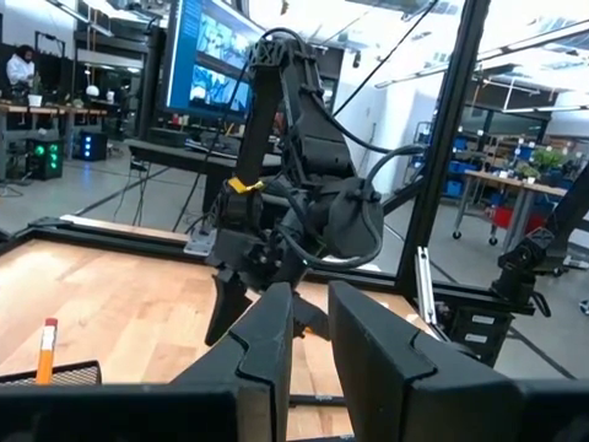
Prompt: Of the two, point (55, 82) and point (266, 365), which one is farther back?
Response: point (55, 82)

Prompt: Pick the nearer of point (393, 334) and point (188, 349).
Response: point (393, 334)

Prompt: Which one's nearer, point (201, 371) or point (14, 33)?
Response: point (201, 371)

